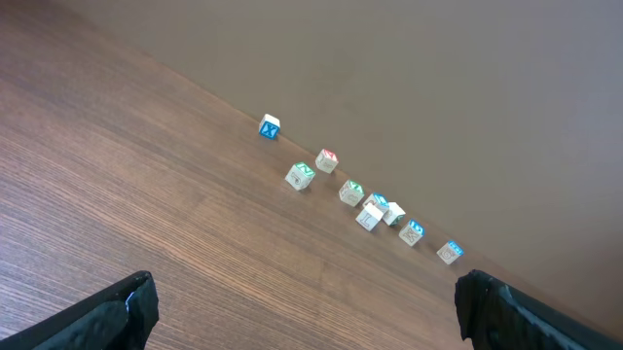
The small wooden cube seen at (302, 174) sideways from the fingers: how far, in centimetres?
left 1.7 centimetres
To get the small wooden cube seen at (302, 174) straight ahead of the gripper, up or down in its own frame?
down
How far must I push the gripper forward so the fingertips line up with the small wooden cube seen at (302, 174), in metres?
0.364 metres
